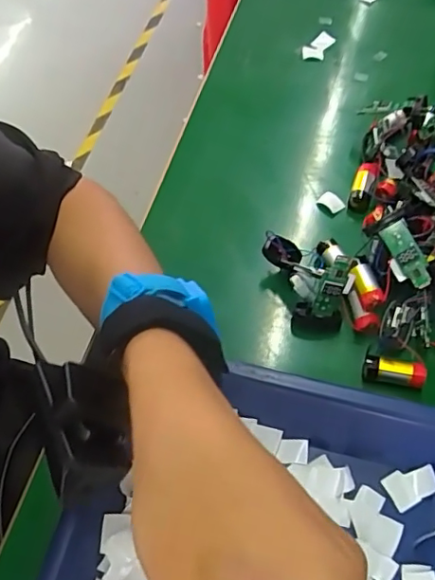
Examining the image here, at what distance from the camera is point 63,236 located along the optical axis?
353 mm

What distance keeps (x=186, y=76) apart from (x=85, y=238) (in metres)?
1.58

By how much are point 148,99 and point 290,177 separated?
158.2 centimetres

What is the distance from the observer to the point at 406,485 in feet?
1.02

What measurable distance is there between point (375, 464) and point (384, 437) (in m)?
0.02

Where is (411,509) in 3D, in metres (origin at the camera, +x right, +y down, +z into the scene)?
(0.111, 0.126, 0.305)

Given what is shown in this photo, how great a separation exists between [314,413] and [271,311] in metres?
0.12

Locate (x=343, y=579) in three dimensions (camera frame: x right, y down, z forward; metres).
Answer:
(0.037, 0.085, 0.156)

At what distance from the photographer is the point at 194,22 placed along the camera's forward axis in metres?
1.72

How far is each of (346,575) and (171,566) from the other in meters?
0.06

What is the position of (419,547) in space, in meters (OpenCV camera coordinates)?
(0.111, 0.142, 0.292)

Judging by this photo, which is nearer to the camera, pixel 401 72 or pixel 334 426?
pixel 334 426

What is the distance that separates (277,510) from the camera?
0.559 ft

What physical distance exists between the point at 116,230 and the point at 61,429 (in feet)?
0.47

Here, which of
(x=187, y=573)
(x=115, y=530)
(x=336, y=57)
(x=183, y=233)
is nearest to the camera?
(x=187, y=573)

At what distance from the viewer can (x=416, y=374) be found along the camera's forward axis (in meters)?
0.34

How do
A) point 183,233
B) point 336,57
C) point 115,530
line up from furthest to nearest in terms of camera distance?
1. point 336,57
2. point 183,233
3. point 115,530

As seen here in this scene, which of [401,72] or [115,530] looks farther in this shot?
[401,72]

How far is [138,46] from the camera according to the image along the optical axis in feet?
5.96

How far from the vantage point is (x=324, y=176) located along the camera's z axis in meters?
0.44

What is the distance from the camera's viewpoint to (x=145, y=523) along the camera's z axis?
7.00 inches

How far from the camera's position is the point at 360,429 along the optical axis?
314 mm

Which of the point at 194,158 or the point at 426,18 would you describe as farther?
the point at 426,18
